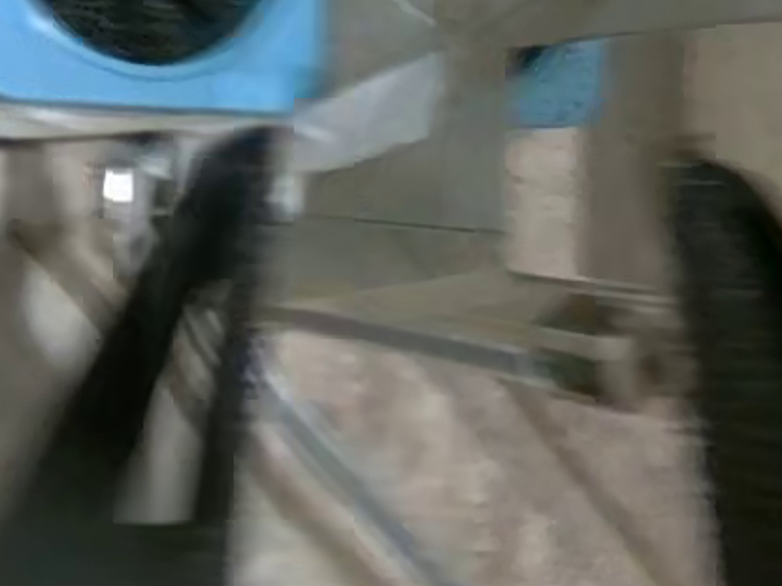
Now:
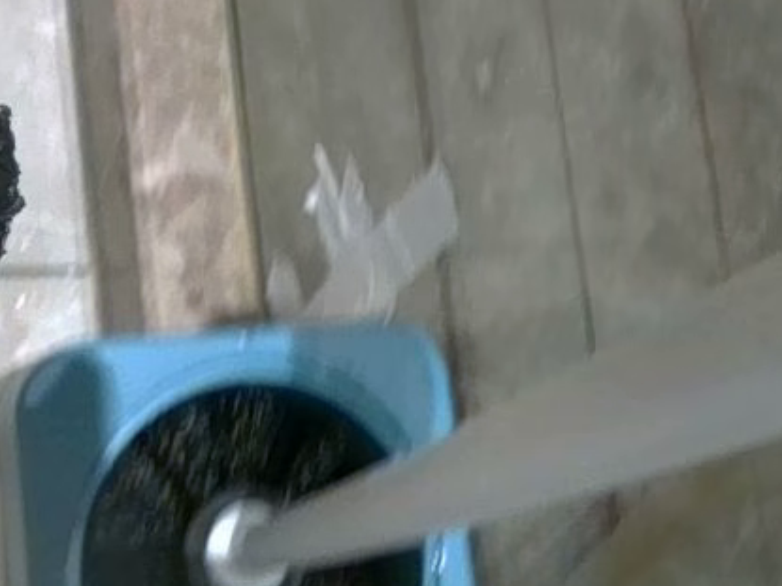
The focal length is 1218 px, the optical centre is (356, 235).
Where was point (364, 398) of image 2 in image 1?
out of view
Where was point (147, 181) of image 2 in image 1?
out of view
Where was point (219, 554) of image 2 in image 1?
out of view
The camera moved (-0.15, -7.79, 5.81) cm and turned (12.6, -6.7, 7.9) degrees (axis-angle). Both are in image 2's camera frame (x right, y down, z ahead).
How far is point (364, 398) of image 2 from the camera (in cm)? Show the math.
In image 1: out of view, so can't triangulate
Estimated depth ≈ 27.3 cm
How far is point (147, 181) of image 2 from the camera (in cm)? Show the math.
In image 1: out of view, so can't triangulate
Estimated depth ≈ 40.7 cm
